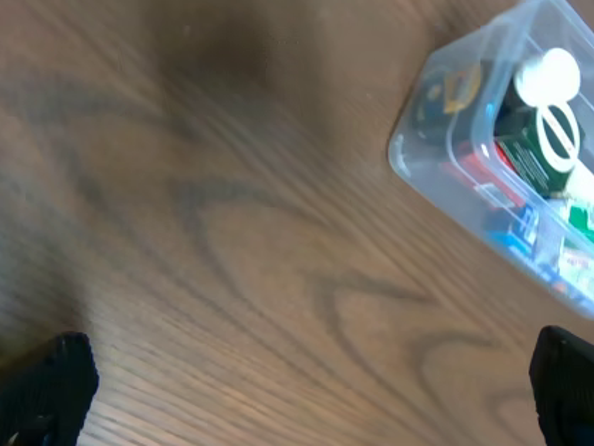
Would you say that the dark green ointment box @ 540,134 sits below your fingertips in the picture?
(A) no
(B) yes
A
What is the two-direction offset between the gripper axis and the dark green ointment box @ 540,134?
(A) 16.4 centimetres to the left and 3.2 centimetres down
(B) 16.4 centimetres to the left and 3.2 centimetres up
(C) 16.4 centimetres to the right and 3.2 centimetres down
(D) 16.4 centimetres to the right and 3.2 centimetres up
C
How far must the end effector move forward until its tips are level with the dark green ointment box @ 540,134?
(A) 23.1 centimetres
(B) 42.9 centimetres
A
